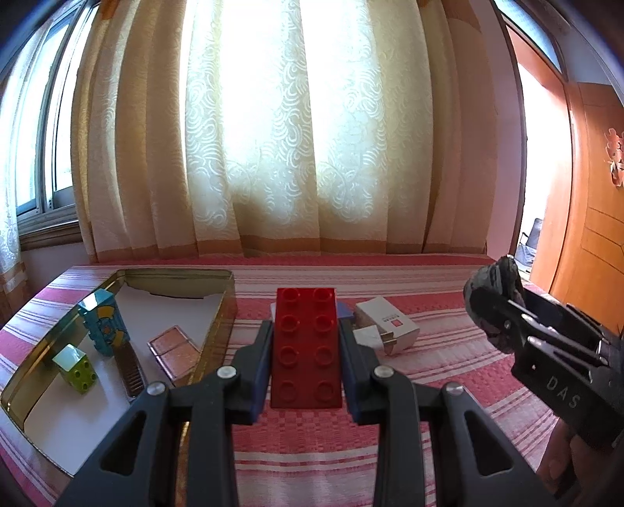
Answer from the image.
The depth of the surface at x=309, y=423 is 6 in.
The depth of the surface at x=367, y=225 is 19 in.
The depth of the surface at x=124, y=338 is 8 in.
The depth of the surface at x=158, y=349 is 7 in.
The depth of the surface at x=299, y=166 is 16 in.
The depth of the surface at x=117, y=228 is 16 in.
